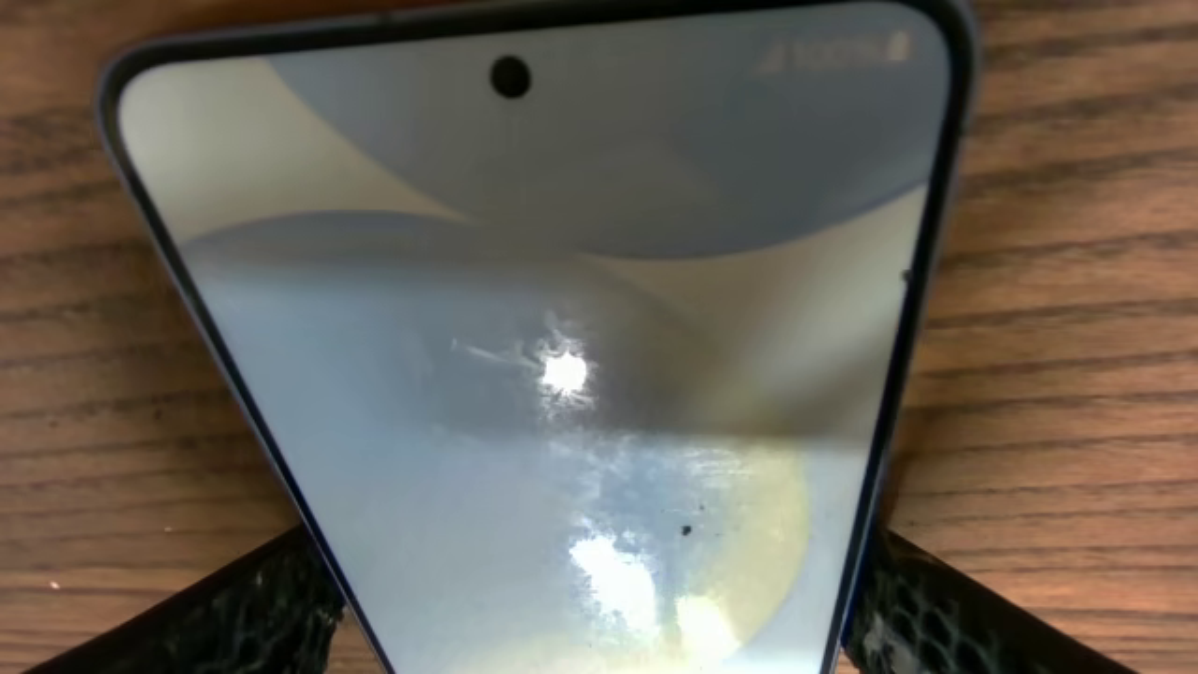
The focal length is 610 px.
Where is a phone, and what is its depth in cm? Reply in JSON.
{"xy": [547, 223], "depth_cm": 5.6}
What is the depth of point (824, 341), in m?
0.06
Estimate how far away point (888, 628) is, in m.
0.09
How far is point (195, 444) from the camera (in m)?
0.09
